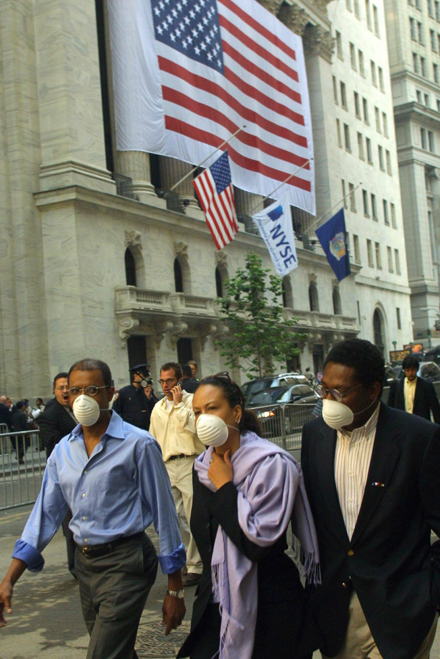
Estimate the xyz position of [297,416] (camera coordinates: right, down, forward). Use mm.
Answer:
(1737, 1965, 18309)

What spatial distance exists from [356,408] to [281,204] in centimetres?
2731

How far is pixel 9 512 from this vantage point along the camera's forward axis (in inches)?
487

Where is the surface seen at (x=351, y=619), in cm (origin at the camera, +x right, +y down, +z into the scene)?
(50, 110, 308)

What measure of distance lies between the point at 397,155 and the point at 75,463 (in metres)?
73.5

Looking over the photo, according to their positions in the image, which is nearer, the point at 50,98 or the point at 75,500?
the point at 75,500

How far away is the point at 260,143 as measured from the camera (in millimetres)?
37156

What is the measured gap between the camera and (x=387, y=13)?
77.3m

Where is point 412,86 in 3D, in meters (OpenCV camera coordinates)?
(18.39, -23.22, 78.11)

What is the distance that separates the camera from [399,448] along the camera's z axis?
3081 millimetres

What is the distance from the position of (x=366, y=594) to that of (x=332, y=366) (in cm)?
88

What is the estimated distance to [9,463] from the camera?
473 inches

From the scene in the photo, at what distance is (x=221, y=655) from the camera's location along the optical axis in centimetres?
306

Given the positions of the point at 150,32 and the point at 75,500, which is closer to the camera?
the point at 75,500

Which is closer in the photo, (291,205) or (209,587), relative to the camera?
(209,587)

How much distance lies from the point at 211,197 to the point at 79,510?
2321 cm

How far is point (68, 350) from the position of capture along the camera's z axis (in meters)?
26.7

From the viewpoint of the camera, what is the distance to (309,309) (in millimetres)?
47177

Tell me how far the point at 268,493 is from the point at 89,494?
1.10m

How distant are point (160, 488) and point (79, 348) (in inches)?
909

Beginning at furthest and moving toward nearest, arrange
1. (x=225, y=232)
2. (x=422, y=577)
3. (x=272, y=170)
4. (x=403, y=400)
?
(x=272, y=170), (x=225, y=232), (x=403, y=400), (x=422, y=577)

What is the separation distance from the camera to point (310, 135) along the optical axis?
42443mm

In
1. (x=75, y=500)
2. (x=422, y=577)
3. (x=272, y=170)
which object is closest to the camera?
(x=422, y=577)
